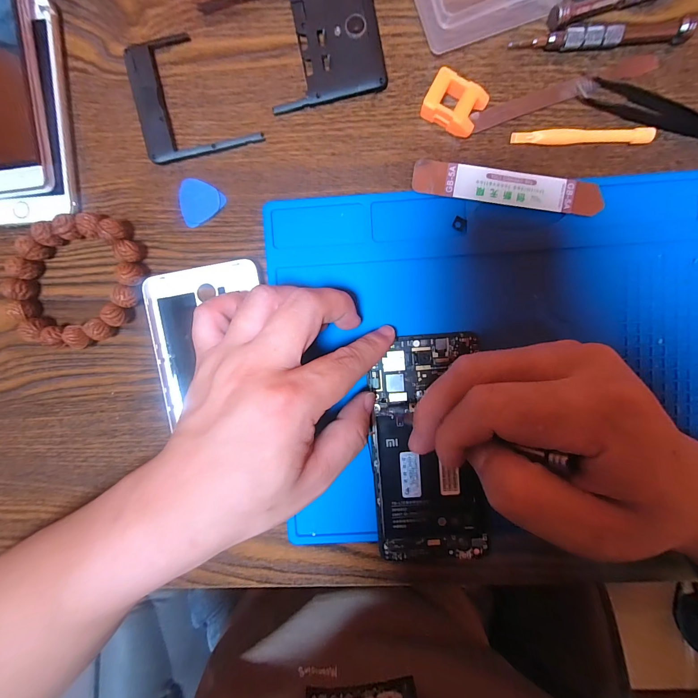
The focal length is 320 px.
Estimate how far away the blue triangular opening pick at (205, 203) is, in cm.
21.0
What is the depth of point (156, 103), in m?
0.201
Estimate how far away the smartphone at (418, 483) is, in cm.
21.2
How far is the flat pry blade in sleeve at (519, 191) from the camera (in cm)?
20.2
